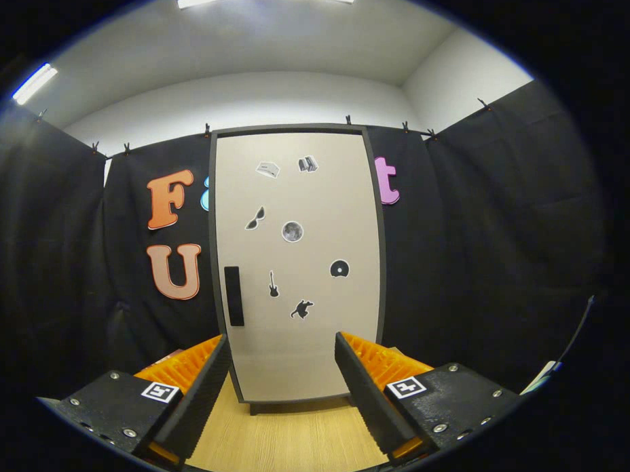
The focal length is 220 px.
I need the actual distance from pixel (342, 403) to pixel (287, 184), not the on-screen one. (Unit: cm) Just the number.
79.5
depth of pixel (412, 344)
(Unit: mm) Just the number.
1012
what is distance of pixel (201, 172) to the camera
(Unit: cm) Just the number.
89.1
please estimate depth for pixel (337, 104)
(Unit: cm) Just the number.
124.3
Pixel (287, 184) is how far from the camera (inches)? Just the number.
16.1
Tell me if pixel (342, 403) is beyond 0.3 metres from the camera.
Yes.
